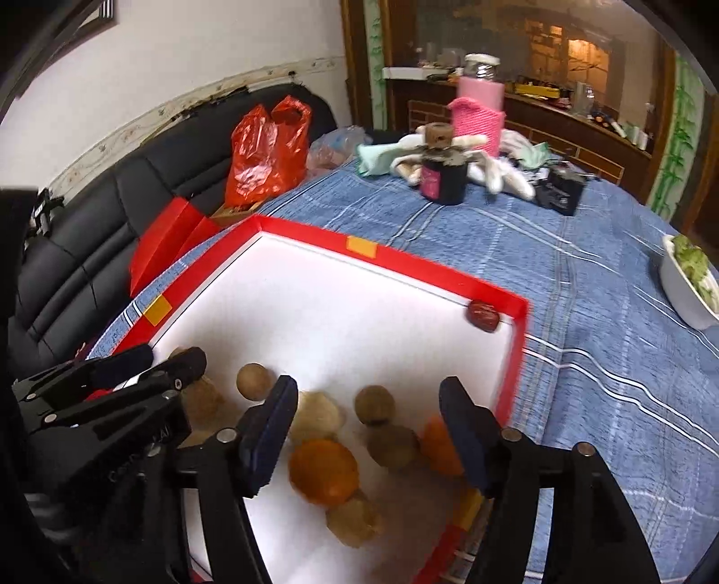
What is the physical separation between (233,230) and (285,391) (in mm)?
203

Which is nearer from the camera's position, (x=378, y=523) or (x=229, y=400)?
(x=378, y=523)

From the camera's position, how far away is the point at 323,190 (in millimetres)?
316

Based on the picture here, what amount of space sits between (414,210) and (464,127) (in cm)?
17.9

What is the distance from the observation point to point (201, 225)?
62.6 centimetres

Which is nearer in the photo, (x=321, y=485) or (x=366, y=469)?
(x=321, y=485)

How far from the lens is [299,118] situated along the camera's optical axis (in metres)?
0.597

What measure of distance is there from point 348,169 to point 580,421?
38.6cm

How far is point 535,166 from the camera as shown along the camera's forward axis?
35.0 cm

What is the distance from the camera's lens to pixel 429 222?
26.9 cm

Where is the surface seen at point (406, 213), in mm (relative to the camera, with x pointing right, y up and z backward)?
(43, 101, -280)

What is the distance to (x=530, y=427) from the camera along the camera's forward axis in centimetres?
13.9

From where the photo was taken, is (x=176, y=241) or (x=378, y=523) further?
(x=176, y=241)

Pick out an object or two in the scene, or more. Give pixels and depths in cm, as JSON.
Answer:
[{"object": "cork", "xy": [439, 135], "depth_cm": 24.1}, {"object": "pink bottle", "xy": [478, 117], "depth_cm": 29.3}, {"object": "red-rimmed white tray", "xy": [404, 260], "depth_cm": 20.5}, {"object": "small black box", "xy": [561, 191], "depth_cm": 26.9}]

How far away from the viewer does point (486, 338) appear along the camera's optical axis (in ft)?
0.589

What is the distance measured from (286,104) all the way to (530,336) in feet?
2.517

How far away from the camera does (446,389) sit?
99 millimetres

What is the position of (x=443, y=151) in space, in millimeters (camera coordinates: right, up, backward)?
(86, 177, -267)
